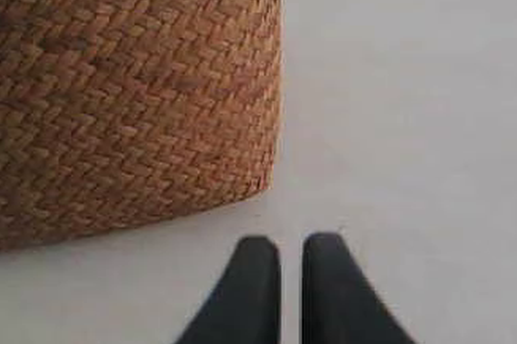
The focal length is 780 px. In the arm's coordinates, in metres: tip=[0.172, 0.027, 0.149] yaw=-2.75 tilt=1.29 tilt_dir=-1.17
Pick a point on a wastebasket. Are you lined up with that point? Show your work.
Wastebasket: pixel (62, 81)
Going straight down, the gripper lands: below the picture
Gap right in the picture ≈ -0.084 m
Gap up in the picture ≈ 0.148 m
Picture right, in the arm's axes = (cos(yaw), sin(yaw)) = (cos(-2.75), sin(-2.75)) = (-0.924, -0.382)
Picture up, in the arm's axes = (-sin(yaw), cos(yaw)) = (0.382, -0.924)
Move = gap right × picture right + gap up × picture up = -0.084 × (-0.924, -0.382) + 0.148 × (0.382, -0.924) = (0.134, -0.105) m
Target = tip + move = (0.172, 0.027) + (0.134, -0.105) = (0.306, -0.078) m
Distance to move = √(0.134² + (-0.105)²) = 0.170 m
Lined up (within 0.02 m)? 0.170 ≥ 0.02, so no
